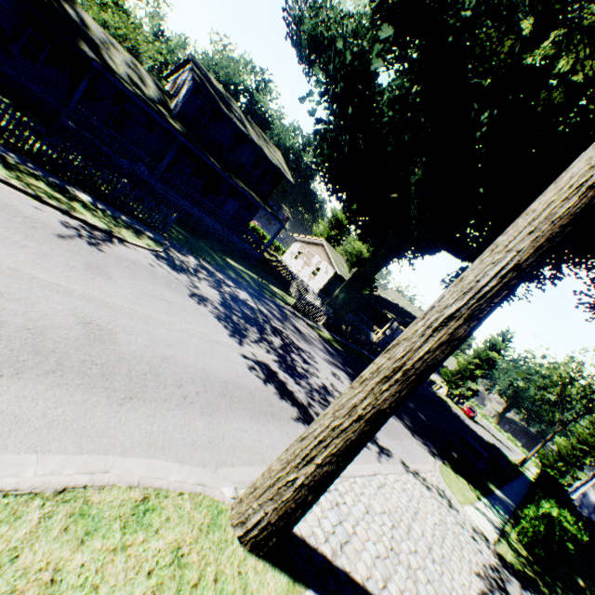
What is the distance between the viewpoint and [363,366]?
22.6 m

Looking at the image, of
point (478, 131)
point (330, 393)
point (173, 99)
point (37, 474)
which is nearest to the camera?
point (37, 474)

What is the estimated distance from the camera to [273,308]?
17906mm

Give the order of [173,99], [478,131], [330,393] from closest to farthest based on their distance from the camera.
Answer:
[330,393] < [478,131] < [173,99]

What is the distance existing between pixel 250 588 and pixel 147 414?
116 inches

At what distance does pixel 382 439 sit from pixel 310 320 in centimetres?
1158

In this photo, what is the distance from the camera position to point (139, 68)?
74.7 feet

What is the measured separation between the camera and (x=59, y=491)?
3309 millimetres

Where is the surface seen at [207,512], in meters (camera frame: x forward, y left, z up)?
(4.30, 1.30, -3.11)

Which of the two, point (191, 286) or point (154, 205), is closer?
point (191, 286)

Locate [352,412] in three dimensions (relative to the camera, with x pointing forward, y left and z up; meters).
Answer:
(4.04, -0.75, -1.56)

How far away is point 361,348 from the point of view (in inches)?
1157

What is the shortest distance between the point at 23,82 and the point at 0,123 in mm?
11845

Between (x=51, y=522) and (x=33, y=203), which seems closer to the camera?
(x=51, y=522)

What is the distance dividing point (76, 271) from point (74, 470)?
513 cm

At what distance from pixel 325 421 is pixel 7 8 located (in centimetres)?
2613

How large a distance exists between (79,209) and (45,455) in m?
9.17

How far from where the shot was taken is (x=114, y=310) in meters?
6.93

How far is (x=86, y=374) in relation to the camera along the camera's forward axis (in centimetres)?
497

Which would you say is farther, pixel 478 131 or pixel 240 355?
pixel 478 131

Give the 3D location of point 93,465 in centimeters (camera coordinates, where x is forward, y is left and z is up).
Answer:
(389, 267, -220)

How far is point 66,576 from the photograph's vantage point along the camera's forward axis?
2.81 m

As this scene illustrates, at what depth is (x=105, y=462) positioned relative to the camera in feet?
13.2
